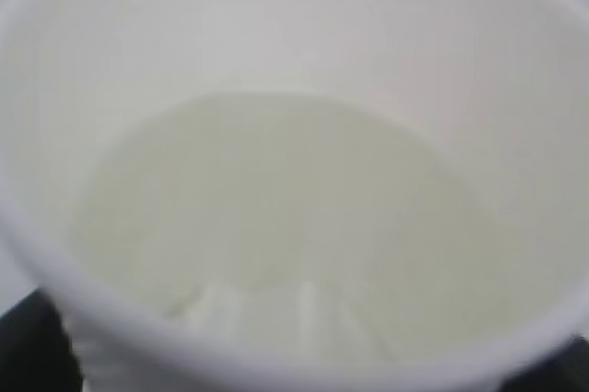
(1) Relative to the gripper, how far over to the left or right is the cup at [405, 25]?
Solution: My estimate is 2.4 cm right.
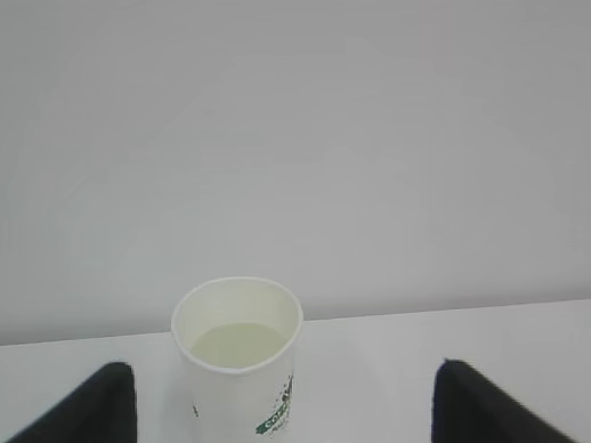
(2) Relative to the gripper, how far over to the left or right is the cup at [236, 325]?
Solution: My estimate is 3.0 cm left.
